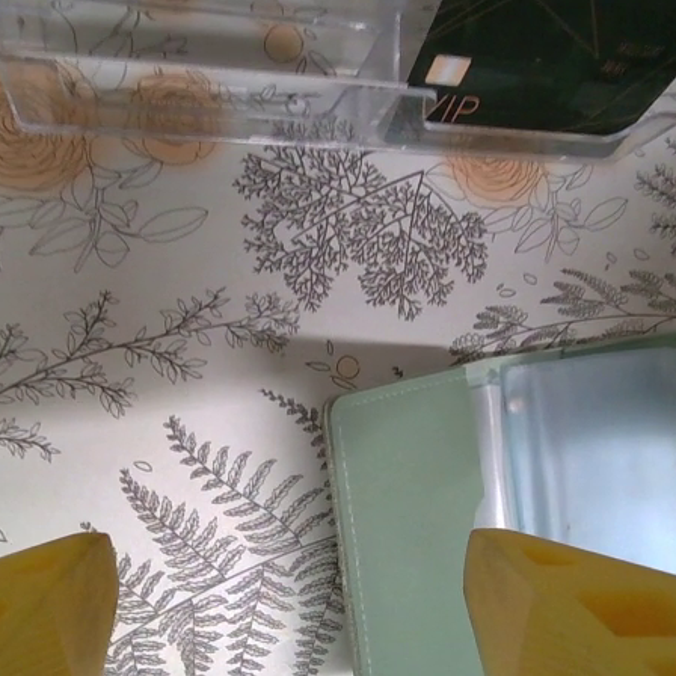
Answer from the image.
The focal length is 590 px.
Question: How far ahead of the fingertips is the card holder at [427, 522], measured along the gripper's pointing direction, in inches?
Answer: 3.0 in.

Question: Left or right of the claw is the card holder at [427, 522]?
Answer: Right.

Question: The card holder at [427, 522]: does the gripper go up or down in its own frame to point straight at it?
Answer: Down.

